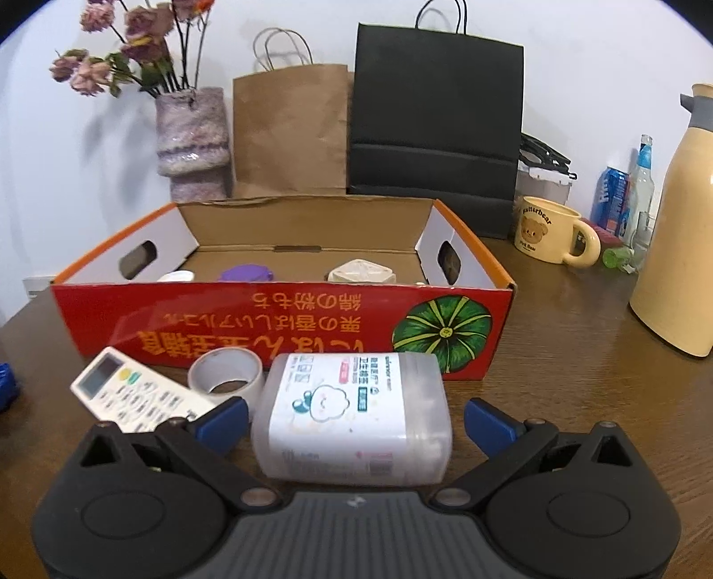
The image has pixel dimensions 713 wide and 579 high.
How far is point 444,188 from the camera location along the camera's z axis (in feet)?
1.476

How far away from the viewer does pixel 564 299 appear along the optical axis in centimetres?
32.1

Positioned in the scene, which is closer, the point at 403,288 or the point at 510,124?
the point at 403,288

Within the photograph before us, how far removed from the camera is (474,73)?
35.2 cm

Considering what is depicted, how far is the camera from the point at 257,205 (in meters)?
0.363

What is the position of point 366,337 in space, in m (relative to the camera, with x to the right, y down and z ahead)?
(0.005, 0.009, 0.188)

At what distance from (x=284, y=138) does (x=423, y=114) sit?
221 millimetres

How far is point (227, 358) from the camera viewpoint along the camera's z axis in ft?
0.628

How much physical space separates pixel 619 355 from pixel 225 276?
0.378 metres

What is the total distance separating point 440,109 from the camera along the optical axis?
39.0 centimetres

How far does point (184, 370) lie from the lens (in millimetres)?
206

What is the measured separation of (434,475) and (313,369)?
73mm

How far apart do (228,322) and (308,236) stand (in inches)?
8.93

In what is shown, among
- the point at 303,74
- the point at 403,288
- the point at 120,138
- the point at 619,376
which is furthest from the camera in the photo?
the point at 120,138

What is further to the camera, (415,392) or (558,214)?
(558,214)

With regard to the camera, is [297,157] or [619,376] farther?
[297,157]

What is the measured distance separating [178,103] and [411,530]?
22.69 inches

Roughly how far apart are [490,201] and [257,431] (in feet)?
1.524

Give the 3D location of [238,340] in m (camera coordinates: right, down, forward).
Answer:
(-0.072, 0.011, 0.190)

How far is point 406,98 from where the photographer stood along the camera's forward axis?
1.270 ft

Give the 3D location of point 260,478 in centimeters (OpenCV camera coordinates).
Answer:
(-4.8, 7.7, 14.6)

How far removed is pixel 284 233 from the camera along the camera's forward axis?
1.255 ft

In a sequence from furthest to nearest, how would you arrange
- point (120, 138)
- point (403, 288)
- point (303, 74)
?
point (120, 138), point (303, 74), point (403, 288)
